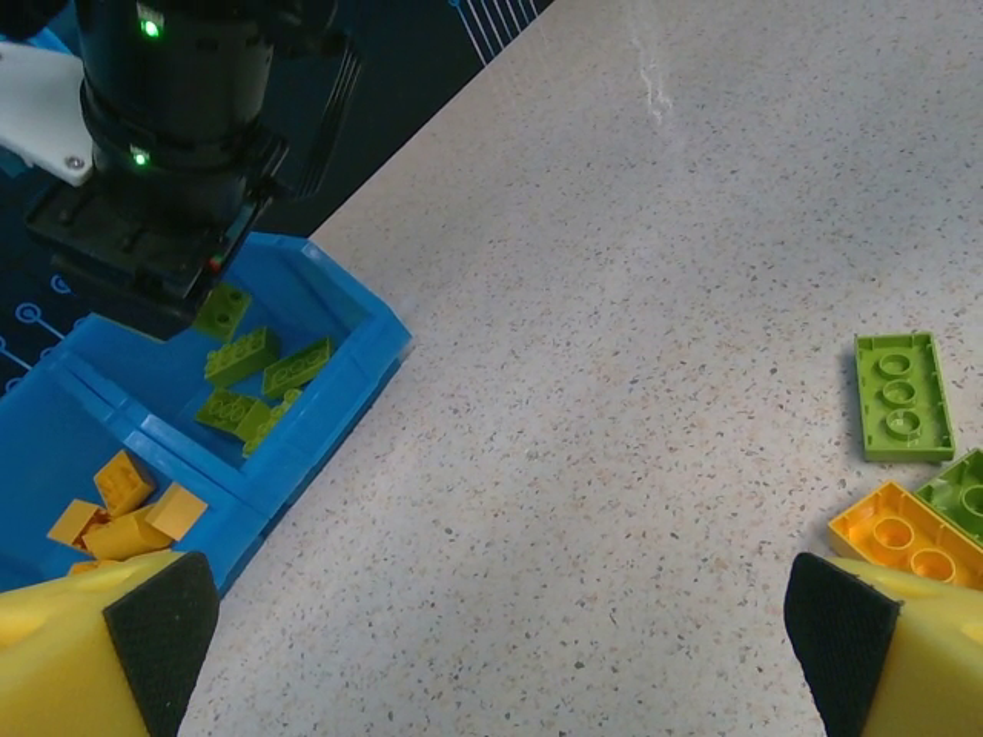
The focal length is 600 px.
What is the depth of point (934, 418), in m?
0.256
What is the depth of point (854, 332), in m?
0.307
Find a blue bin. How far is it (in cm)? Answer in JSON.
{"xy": [304, 298], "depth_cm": 45.9}
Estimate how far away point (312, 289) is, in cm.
42.9
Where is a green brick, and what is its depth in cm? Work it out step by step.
Location: (240, 360)
Edge pixels: (204, 376), (279, 339)
Size in the image = √((279 − 204)² + (376 − 339)²) = 84 px
True size ≈ 7.1 cm
Depth = focal length × true size ÷ size in the image = 600 × 7.1 ÷ 84 = 50.7 cm
